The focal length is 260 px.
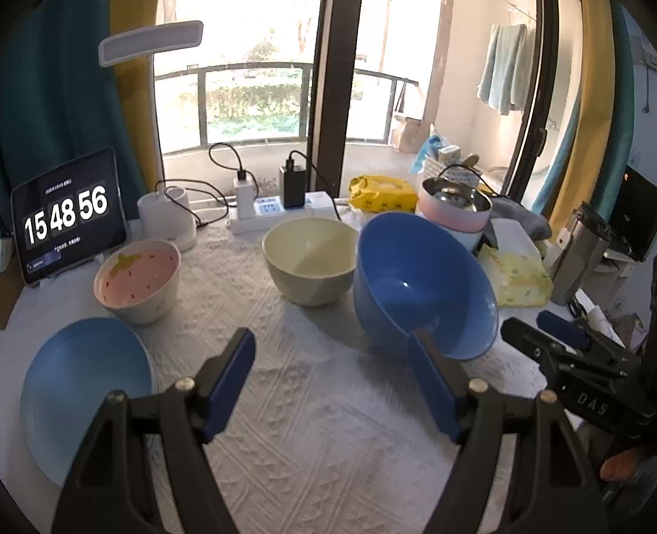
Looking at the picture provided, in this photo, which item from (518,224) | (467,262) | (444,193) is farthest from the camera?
(444,193)

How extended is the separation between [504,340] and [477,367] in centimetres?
12.0

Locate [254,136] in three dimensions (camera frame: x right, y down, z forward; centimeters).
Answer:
(-54.9, -96.9, 170.9)

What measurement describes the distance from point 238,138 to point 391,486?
2.024 m

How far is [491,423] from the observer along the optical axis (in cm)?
5.5

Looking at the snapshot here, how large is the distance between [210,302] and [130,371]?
0.131 m

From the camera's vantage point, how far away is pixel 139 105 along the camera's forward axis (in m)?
0.266

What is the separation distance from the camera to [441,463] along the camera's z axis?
16.4 centimetres

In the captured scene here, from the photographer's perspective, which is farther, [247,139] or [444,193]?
[247,139]

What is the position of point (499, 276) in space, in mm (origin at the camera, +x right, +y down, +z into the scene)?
(233, 13, 301)

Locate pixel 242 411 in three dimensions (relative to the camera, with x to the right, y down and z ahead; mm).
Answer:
(-76, 127, 197)

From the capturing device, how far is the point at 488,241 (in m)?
0.344

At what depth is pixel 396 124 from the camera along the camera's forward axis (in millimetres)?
1917

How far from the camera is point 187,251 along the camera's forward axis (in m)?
0.357

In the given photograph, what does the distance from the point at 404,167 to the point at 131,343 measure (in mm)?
2228

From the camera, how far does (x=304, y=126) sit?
175.3 cm

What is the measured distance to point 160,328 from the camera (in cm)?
24.7

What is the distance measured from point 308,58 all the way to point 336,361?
1.959m

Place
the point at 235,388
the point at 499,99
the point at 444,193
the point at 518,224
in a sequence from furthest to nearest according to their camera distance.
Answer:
1. the point at 499,99
2. the point at 444,193
3. the point at 518,224
4. the point at 235,388

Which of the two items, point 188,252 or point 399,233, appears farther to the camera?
point 188,252

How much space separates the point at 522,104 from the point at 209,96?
2.027 metres

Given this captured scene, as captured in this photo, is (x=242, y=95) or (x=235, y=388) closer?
(x=235, y=388)

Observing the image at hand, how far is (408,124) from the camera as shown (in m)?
1.832
